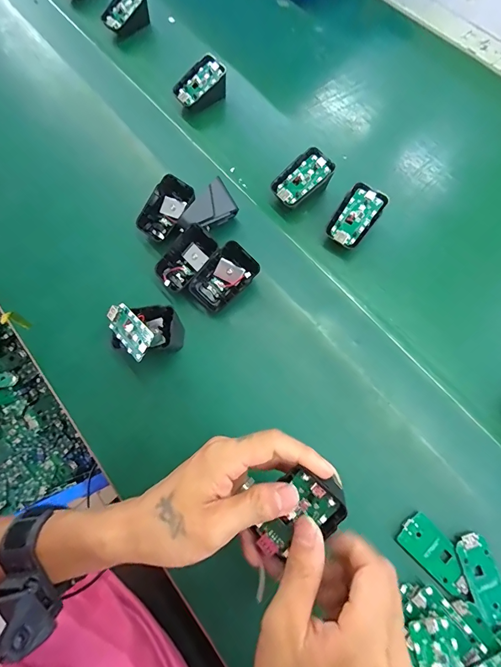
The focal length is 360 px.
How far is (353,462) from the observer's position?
34.1 centimetres

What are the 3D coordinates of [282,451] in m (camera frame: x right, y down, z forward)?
(0.021, 0.076, 0.239)

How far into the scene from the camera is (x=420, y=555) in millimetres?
314

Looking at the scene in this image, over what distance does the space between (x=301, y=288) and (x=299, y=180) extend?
13.1cm

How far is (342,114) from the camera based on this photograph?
18.74 inches

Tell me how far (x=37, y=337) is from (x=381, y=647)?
383 mm

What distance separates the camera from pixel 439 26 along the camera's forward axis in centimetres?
52.4

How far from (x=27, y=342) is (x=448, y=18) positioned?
0.738 meters

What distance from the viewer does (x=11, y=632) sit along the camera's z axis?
0.757 ft

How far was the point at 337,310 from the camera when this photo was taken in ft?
1.235

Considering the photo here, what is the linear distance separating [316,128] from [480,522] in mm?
482

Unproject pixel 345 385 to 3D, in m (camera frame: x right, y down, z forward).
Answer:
(0.094, 0.050, 0.361)

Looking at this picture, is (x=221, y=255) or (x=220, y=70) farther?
(x=220, y=70)

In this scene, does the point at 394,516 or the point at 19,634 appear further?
the point at 394,516

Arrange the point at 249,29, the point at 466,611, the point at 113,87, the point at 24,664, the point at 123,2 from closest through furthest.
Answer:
1. the point at 466,611
2. the point at 24,664
3. the point at 113,87
4. the point at 123,2
5. the point at 249,29

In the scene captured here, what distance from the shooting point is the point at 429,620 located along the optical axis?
11.60 inches

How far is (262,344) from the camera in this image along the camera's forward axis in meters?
0.376

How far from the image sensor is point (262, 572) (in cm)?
26.2

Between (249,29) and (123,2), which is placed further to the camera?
(249,29)

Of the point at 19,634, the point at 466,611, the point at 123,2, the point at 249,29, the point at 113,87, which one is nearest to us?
the point at 19,634

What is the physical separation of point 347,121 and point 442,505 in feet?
1.514

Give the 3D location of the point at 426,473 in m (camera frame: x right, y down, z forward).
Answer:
(0.159, 0.125, 0.332)

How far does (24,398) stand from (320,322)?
0.649 meters
